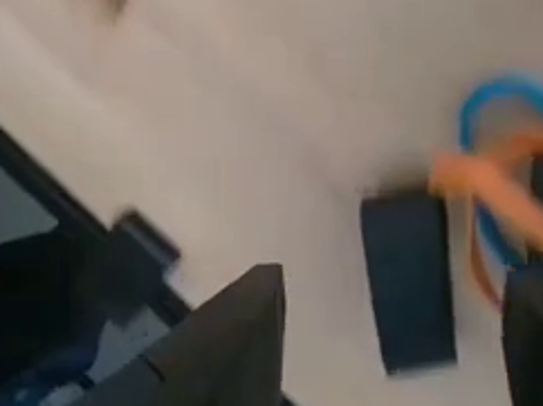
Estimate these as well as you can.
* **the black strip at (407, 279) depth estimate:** 7 inches
